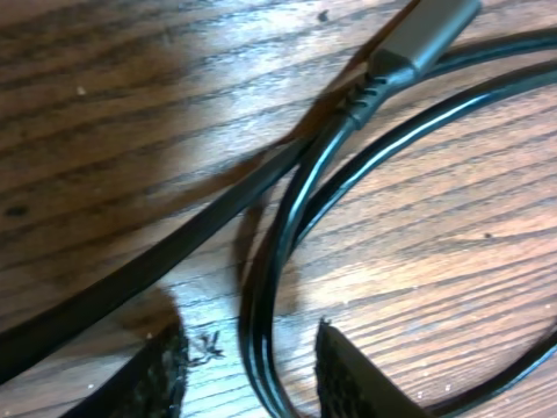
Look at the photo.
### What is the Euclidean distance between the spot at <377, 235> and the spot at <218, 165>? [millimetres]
50

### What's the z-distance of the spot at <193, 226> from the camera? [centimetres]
8.2

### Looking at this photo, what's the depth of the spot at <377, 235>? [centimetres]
10.6

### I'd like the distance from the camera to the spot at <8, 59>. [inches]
2.4

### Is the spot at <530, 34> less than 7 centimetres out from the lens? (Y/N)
N

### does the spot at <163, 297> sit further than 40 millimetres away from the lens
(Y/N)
Y

